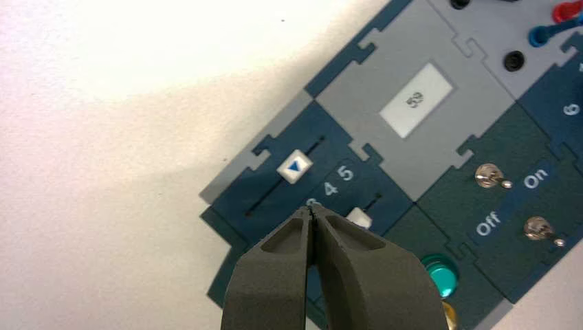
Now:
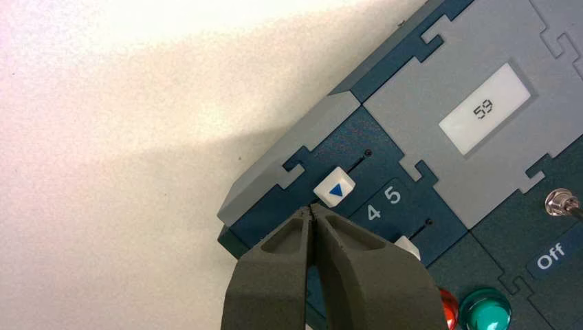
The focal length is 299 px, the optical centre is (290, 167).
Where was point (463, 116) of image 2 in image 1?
[398, 106]
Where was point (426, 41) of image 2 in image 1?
[362, 48]
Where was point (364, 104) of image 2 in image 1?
[316, 98]
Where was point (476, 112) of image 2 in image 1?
[408, 102]
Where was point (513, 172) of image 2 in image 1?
[445, 151]
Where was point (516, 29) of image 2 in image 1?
[433, 36]
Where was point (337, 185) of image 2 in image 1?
[293, 162]
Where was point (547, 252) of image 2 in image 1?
[484, 220]
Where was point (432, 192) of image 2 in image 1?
[378, 170]
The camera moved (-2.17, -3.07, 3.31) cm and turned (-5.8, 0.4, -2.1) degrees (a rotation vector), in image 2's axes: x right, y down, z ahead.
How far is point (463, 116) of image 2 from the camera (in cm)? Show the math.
In image 1: (398, 106)
Lens distortion: small
Corrected for the turn = (398, 106) rotated by (5.8, -0.4, 2.1) degrees = (401, 78)
Shift in x = 401 - 463 = -62 px
Pixels from centre = 401 - 290 = 111 px
Depth = (focal length × move right - pixels from centre × move ahead) / shift = (299 × (-2.17) - 111 × 3.31) / (-62) = (-648.83 - 367.41) / (-62) = -1016.24 / (-62) = 16.4 cm
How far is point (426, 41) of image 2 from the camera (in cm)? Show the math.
In image 1: (362, 48)
Lens distortion: small
Corrected for the turn = (362, 48) rotated by (5.8, -0.4, 2.1) degrees = (368, 14)
Shift in x = 368 - 426 = -58 px
Pixels from centre = 368 - 290 = 78 px
Depth = (focal length × move right - pixels from centre × move ahead) / shift = (299 × (-2.17) - 78 × 3.31) / (-58) = (-648.83 - 258.18) / (-58) = -907.01 / (-58) = 15.6 cm
